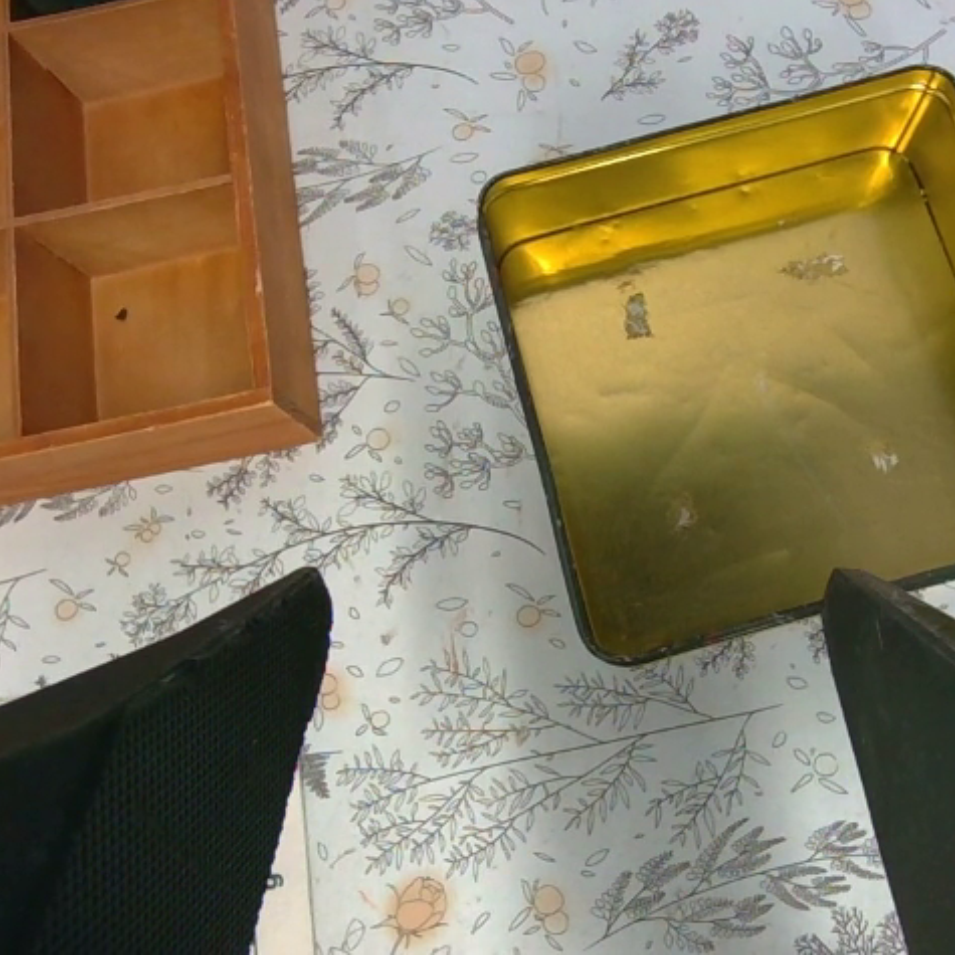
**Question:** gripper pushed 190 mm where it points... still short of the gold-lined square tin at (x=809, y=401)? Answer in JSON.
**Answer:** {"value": false}

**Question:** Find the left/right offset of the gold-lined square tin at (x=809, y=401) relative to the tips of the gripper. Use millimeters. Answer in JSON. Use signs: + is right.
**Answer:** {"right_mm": 85}

